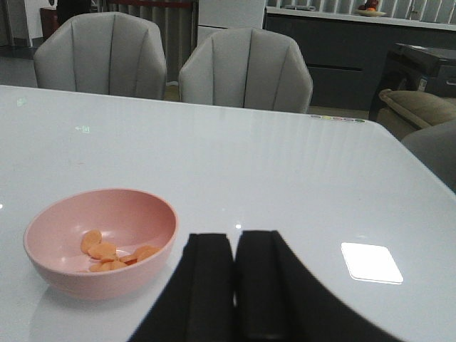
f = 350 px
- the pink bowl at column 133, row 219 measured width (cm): 13.2
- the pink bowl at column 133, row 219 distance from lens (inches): 15.5
